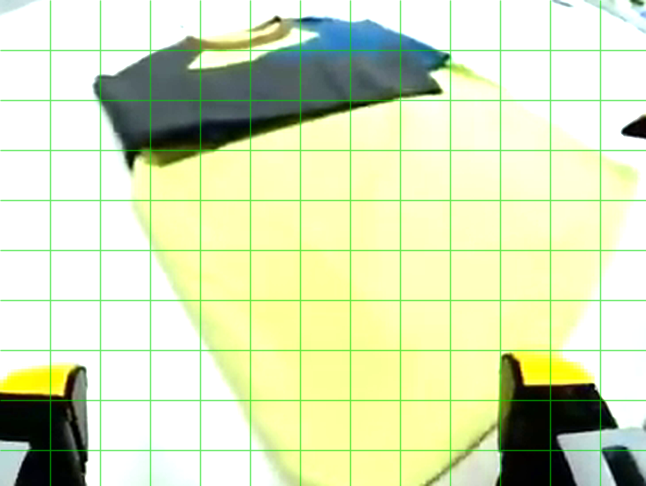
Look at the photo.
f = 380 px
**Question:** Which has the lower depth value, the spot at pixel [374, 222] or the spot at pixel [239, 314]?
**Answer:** The spot at pixel [239, 314], it seems.

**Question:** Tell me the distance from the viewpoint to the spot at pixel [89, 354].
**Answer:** Around 0.143 m.

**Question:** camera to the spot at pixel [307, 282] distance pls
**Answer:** 0.180 m from the camera.

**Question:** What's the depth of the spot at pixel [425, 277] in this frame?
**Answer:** Its depth is about 0.187 m.

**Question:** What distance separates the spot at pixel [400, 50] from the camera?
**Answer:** The depth is 0.361 m.

